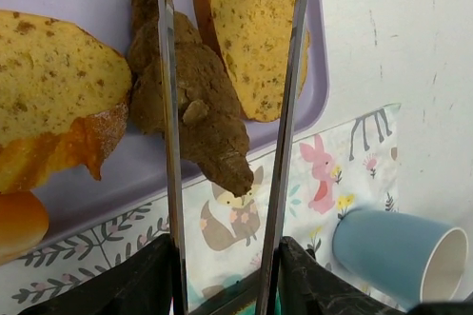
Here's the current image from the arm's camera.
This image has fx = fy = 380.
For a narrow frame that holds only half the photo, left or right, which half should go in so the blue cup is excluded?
left

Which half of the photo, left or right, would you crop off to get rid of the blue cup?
right

